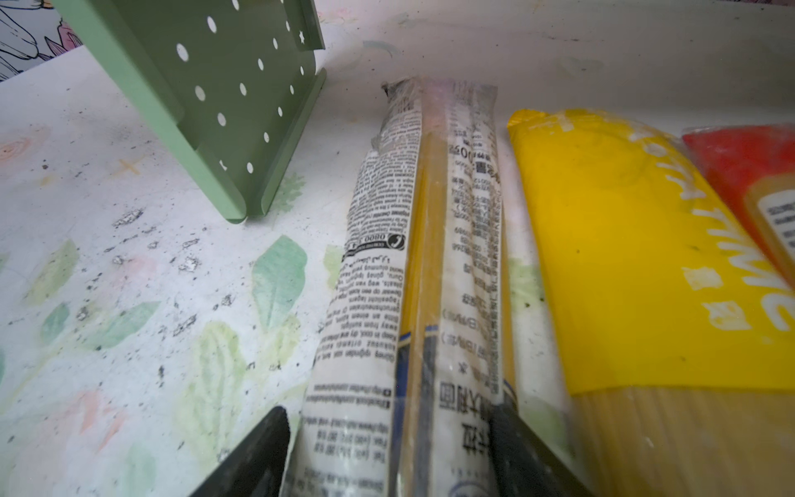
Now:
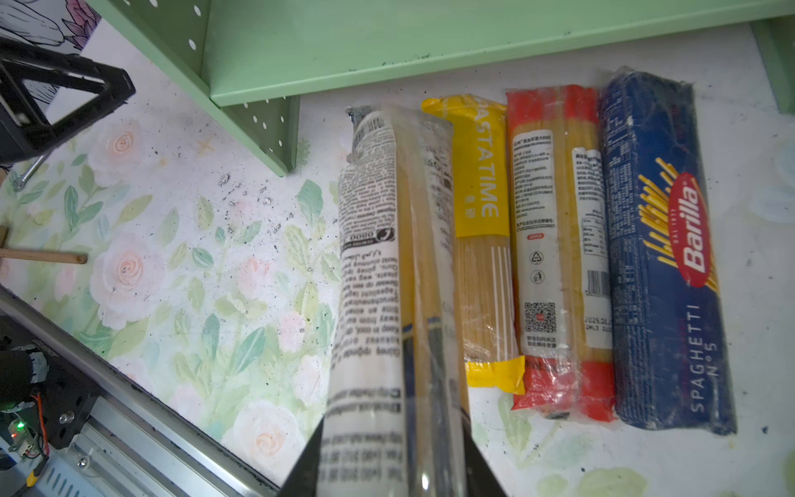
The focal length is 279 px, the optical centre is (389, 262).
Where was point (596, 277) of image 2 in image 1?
out of view
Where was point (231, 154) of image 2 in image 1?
[163, 182]
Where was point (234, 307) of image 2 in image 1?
out of view
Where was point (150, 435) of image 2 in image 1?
out of view
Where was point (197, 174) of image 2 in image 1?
[87, 205]
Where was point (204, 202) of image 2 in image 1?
[68, 251]
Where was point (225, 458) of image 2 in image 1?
out of view
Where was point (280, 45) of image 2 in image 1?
out of view
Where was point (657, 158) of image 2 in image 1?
out of view
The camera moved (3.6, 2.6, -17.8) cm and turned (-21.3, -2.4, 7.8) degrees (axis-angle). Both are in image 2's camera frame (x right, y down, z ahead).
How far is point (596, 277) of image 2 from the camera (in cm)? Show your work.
In image 1: out of view, so can't triangulate
Depth by eye ≈ 22.8 cm
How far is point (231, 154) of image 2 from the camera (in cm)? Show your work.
In image 1: (163, 182)
Lens distortion: small
With the camera's turn undone = (163, 182) rotated by (21.3, 2.4, -7.8) degrees = (127, 95)
Disparity in x = 127 − 231 = -104 px
Pixels from centre = 127 − 389 = -262 px
Depth = (focal length × move right − pixels from centre × move ahead) / disparity = (279 × 3.6 − (-262) × (-17.8)) / (-104) = (1004.4 − 4663.6) / (-104) = -3659.2 / (-104) = 35.2 cm
